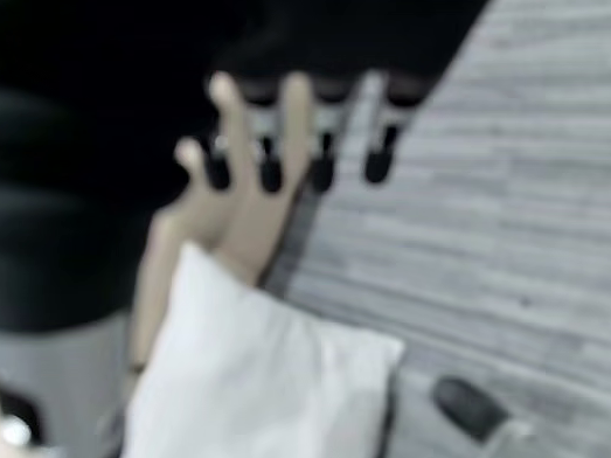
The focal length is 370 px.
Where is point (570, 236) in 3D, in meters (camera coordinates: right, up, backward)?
(0.410, -0.012, -0.574)

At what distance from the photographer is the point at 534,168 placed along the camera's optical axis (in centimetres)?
63.3

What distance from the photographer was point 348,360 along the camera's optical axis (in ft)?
1.789

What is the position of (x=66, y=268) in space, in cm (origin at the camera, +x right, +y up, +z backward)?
(-4.6, -0.8, -7.0)

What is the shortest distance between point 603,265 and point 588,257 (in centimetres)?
2.1

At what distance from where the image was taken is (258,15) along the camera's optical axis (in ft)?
0.226

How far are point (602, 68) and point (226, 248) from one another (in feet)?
2.338

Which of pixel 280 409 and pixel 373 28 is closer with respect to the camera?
pixel 373 28

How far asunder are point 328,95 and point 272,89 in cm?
2.2

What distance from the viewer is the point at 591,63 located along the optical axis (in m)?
0.662

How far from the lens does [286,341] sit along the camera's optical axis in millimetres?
508

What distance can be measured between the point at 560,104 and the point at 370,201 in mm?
360

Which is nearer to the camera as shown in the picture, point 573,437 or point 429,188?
point 573,437

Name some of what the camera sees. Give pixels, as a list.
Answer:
- white cushion (241, 416)

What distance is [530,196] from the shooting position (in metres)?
0.618

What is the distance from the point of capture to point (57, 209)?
0.065m

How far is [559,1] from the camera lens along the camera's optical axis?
2.383 feet

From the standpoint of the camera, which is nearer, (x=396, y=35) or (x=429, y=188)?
(x=396, y=35)
